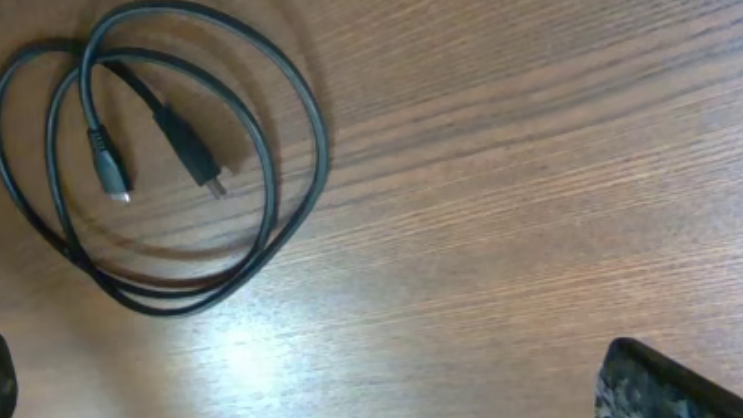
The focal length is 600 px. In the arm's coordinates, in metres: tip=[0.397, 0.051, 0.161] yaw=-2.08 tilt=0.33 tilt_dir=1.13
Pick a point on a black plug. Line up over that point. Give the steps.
Black plug: at (189, 147)
Where the gripper would land: (445, 74)
Error right in the picture ~ -0.115 m
Error up in the picture ~ -0.046 m
Picture right, in the arm's axes = (cos(yaw), sin(yaw)) = (cos(-2.08), sin(-2.08)) = (-0.487, -0.873)
Picture up, in the arm's axes = (-sin(yaw), cos(yaw)) = (0.873, -0.487)
Move = error right * picture right + error up * picture up = -0.115 * (-0.487, -0.873) + (-0.046) * (0.873, -0.487) = (0.016, 0.123) m
Target = tip + move = (0.397, 0.051) + (0.016, 0.123) = (0.413, 0.174) m
Distance to move = sqrt(0.016**2 + 0.123**2) = 0.124 m
Lined up before the move (within 0.02 m)? 0.124 >= 0.02, so no
